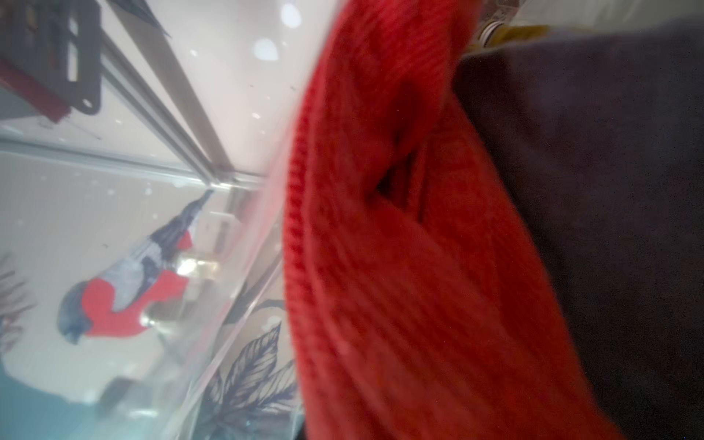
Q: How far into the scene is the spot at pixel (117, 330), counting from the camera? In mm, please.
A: 525 mm
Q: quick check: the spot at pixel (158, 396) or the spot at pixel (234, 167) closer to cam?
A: The spot at pixel (158, 396)
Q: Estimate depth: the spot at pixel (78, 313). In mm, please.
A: 523 mm
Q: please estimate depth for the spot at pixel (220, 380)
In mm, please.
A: 528 mm
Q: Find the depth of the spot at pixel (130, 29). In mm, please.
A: 305 mm
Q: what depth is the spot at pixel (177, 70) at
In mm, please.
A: 355 mm
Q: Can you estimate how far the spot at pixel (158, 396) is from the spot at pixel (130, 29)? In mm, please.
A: 518 mm
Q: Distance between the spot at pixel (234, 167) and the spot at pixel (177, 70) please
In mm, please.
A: 258 mm
